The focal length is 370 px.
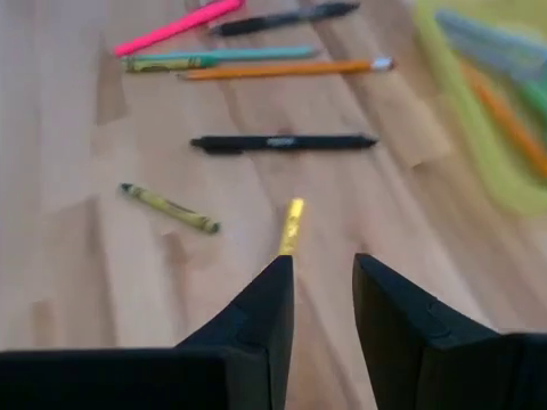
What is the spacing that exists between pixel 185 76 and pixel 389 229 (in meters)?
0.223

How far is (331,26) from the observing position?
33.3 cm

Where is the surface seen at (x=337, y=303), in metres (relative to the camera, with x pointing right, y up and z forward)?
(0.041, -0.062, 0.229)

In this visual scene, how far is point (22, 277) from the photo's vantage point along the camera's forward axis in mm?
274

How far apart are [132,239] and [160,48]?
0.194 m

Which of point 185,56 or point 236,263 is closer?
point 236,263

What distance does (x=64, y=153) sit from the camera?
0.319 metres

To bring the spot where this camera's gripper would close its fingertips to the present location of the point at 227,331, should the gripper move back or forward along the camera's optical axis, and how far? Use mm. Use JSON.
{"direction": "back", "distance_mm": 46}

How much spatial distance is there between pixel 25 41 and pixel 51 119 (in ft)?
0.409

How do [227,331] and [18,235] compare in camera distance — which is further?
[18,235]

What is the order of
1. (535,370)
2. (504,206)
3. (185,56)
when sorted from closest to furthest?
(535,370) < (504,206) < (185,56)

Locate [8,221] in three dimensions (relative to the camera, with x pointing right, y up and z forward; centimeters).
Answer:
(-21.1, -1.3, 29.8)

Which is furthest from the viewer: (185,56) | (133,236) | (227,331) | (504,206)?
(185,56)

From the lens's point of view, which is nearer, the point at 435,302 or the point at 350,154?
the point at 435,302

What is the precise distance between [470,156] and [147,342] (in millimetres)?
253

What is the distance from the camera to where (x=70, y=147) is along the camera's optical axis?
1.055ft

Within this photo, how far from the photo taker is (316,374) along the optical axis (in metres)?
0.214

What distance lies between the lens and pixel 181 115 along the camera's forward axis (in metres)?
0.316

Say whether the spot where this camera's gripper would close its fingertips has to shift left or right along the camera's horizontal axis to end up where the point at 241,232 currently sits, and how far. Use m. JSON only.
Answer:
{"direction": "left", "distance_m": 0.037}

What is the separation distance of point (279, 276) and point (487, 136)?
0.241 meters

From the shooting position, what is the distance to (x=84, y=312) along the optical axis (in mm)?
254

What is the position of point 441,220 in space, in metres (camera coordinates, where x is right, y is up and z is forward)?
(0.112, -0.010, 0.241)

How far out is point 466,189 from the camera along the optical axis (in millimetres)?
247

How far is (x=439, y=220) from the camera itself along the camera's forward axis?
241 mm

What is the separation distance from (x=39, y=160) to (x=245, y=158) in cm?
18.2

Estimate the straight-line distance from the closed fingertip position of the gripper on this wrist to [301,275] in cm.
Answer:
13.5

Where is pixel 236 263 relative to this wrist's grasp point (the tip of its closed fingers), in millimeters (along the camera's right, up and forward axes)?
(-39, -21, 143)
